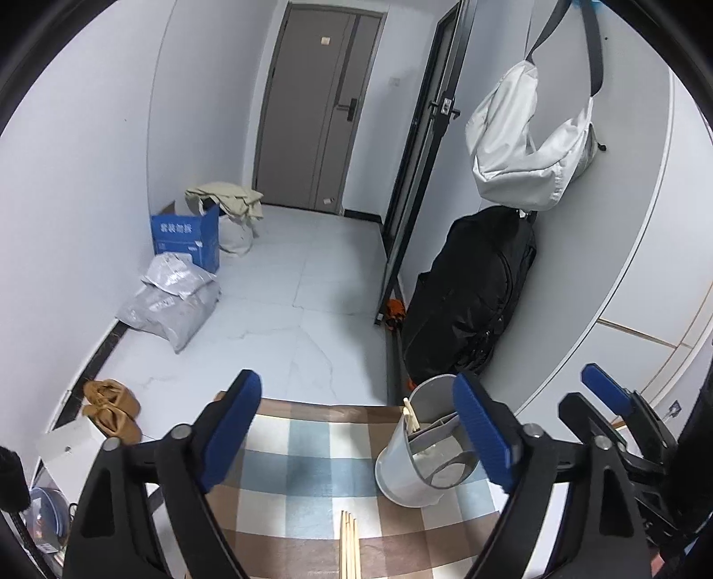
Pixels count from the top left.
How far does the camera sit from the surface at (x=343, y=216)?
Approximately 2457mm.
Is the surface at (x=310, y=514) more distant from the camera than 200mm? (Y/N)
Y
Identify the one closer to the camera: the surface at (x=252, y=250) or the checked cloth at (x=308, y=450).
The nearer one is the checked cloth at (x=308, y=450).
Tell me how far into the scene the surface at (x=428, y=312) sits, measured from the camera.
The camera is 658mm from the surface at (x=428, y=312).
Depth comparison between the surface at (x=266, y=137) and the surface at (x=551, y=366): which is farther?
The surface at (x=266, y=137) sits farther back.
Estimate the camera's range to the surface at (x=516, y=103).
Its depth is about 334mm.
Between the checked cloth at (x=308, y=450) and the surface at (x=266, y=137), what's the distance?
Somewhere around 2468mm.
